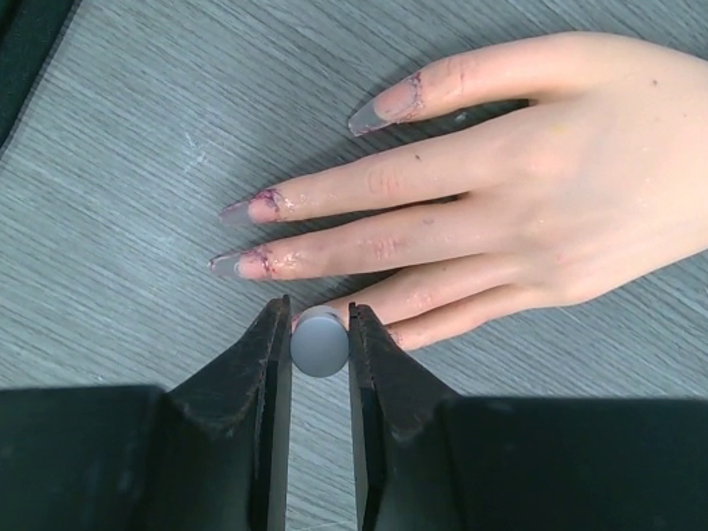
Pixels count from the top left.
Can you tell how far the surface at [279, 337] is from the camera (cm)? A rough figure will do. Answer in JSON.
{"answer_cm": 12}
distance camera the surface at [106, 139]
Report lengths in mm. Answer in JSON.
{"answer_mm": 167}
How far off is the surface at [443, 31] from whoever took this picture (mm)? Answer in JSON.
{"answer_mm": 174}
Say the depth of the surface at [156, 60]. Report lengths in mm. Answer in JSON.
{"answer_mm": 163}
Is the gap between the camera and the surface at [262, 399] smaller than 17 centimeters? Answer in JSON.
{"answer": true}
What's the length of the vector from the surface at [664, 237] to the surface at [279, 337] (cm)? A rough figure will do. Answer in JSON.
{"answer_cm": 12}
